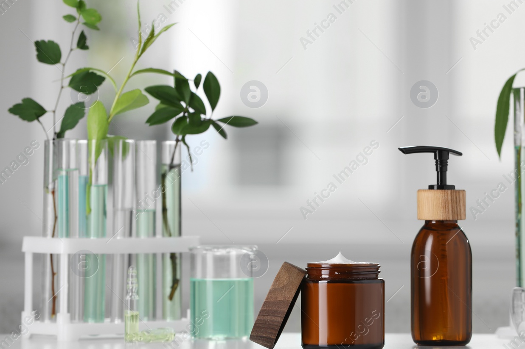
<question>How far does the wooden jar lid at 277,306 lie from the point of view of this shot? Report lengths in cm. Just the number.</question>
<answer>70.3</answer>
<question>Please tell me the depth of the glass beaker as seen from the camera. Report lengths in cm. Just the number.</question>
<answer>75.4</answer>
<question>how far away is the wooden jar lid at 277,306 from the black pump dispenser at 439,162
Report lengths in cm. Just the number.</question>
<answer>16.6</answer>
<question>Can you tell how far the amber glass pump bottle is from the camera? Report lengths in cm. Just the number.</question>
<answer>71.9</answer>
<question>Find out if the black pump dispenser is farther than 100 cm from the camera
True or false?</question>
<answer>false</answer>
